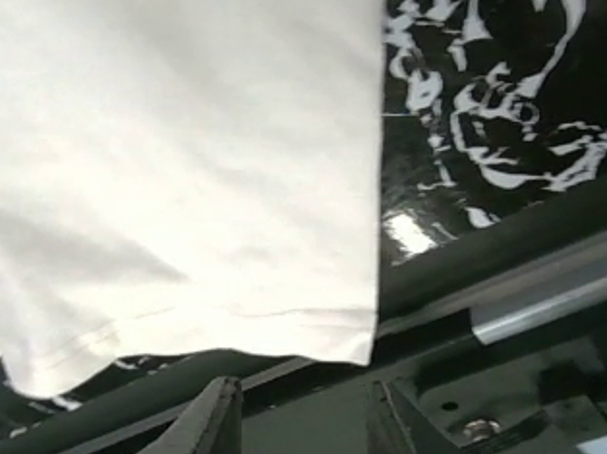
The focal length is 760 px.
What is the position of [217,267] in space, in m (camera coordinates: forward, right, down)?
(0.248, -0.028, 0.014)

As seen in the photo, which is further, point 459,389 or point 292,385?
point 292,385

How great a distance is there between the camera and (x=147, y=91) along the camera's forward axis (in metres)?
0.203

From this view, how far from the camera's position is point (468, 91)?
0.666 feet

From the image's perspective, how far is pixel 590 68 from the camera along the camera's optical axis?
0.646ft

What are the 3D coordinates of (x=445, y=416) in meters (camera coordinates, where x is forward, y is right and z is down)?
(0.292, 0.056, 0.075)

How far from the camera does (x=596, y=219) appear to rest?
0.793 ft

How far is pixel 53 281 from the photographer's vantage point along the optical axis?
0.245 meters

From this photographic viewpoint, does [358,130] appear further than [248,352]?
No

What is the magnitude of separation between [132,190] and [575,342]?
0.157 meters

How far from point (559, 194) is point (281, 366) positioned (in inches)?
5.21

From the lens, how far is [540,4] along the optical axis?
0.185 m

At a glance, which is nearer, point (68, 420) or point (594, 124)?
point (594, 124)

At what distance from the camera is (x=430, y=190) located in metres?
0.227

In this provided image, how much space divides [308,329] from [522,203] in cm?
8.6

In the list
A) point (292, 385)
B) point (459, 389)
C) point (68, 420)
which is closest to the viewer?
point (459, 389)

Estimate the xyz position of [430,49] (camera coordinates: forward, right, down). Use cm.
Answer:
(19.5, 3.2, -4.4)

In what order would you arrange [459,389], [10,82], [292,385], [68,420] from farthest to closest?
[68,420] > [292,385] > [459,389] > [10,82]

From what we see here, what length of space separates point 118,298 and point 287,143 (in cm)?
8.3

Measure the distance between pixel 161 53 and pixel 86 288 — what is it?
9.1cm

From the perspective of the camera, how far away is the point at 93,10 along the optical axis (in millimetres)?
187

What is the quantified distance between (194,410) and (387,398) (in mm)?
34

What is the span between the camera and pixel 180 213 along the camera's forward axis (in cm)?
23.2
